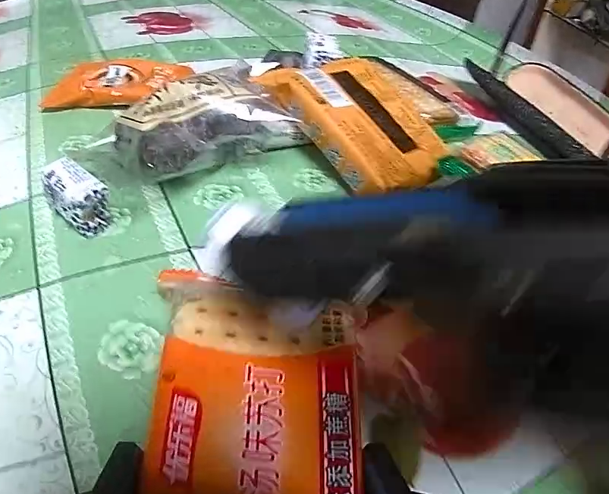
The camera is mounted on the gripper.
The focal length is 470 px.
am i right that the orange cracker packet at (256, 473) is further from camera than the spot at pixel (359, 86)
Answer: no
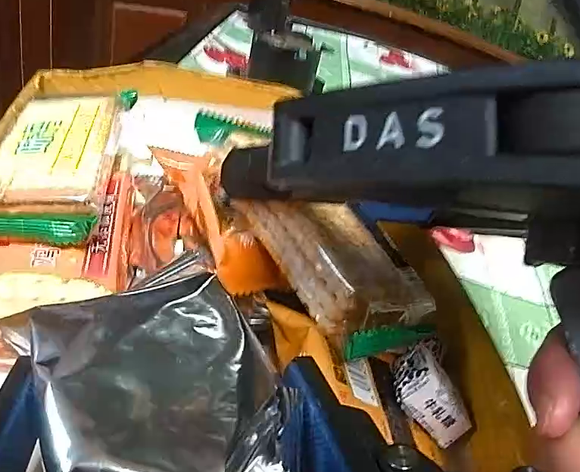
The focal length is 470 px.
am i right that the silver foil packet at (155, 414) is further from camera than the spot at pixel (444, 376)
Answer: no
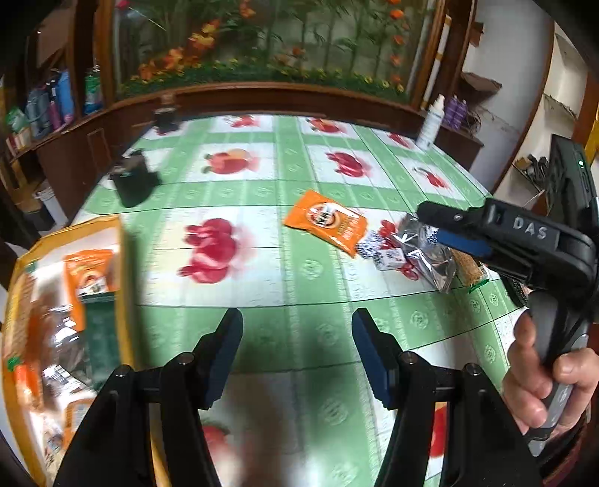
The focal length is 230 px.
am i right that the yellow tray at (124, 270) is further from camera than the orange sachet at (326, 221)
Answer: no
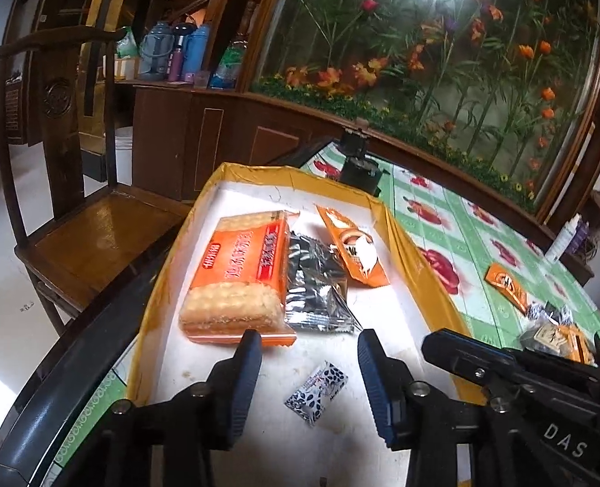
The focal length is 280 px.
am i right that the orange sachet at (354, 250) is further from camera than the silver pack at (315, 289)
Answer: yes
